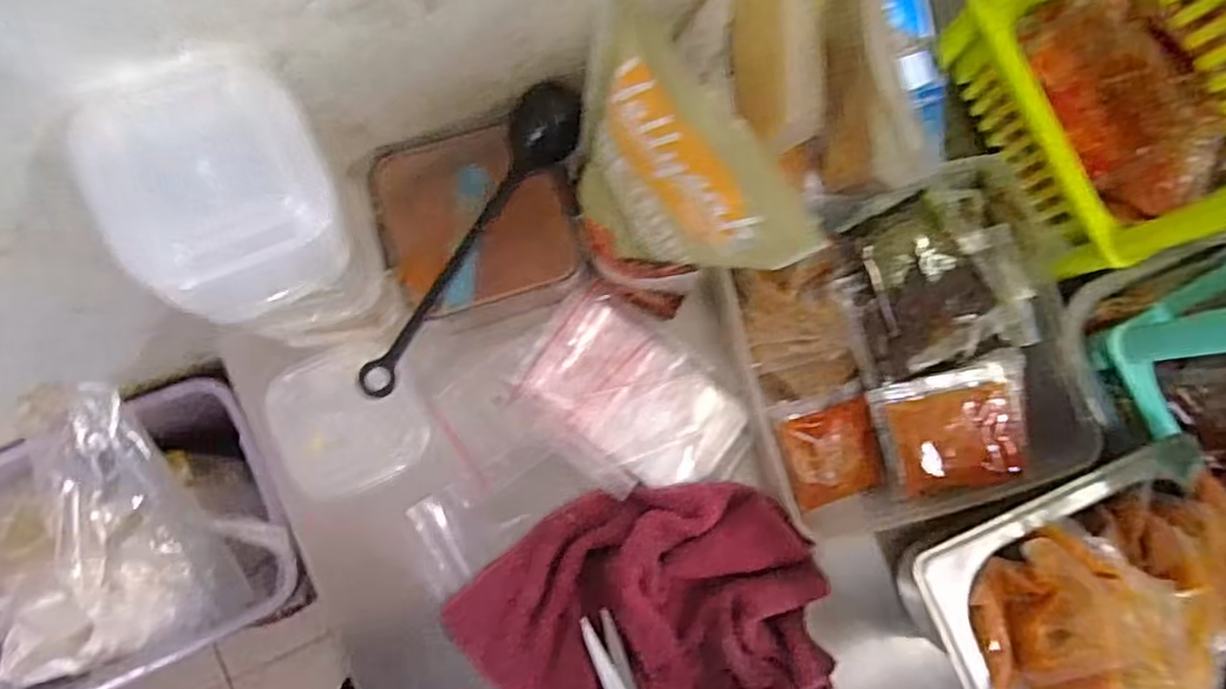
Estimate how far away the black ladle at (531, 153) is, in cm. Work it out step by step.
Edge pixels: (569, 83), (384, 397)
Physical span ≈ 20.5 cm
Apparent span = √((569 - 384)² + (397 - 83)²) = 364 px
Focal length ≈ 730 px
Distance from the camera = focal length · physical span / apparent span = 730 · 20.5 / 364 = 41.1 cm
